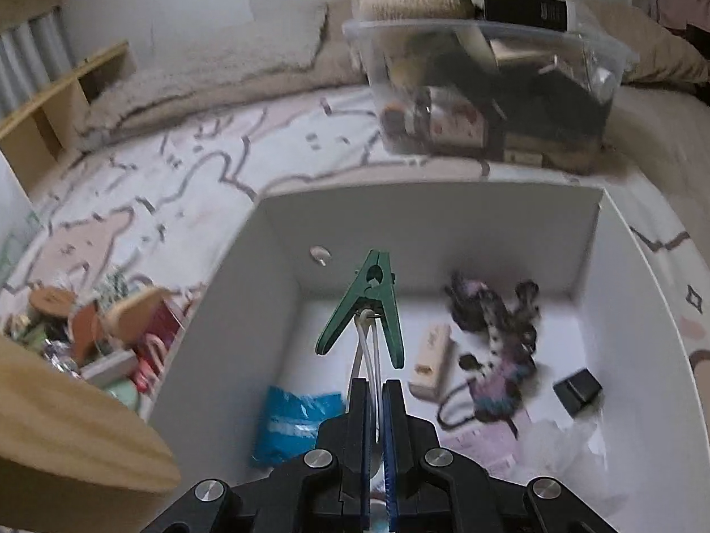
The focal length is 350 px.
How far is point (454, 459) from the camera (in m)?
0.078
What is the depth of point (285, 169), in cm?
49.8
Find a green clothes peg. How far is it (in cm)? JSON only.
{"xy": [367, 299], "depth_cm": 13.7}
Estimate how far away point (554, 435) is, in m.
0.180
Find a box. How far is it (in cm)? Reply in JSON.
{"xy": [650, 341], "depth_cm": 15.0}
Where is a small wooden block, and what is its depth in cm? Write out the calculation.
Pixel: (432, 361)
Opposite edges: (420, 399), (439, 324)
Apparent size = √((439 - 420)² + (399 - 324)²) = 77 px
Real size ≈ 5.9 cm
Distance from the camera = focal length × real size / apparent size = 350 × 5.9 / 77 = 26.8 cm
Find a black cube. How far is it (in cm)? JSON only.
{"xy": [577, 392], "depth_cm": 20.9}
